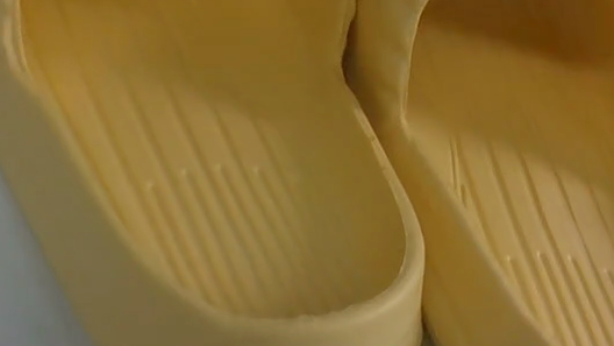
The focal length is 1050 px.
At what distance from the camera does the spot at pixel (385, 126) appear? (in mm)
=> 272
please estimate depth for the spot at pixel (149, 239)
(in mm)
=> 227
how about the spot at pixel (79, 62), is it farther than 600 millimetres from the camera
Reply YES or NO.
=> NO
By how much does the camera's distance to the spot at pixel (330, 94) exceed its distance to the spot at pixel (62, 155)? (in mm)
=> 47
what is distance between the spot at pixel (149, 239) and the spot at pixel (330, 94)
(in mm)
=> 70
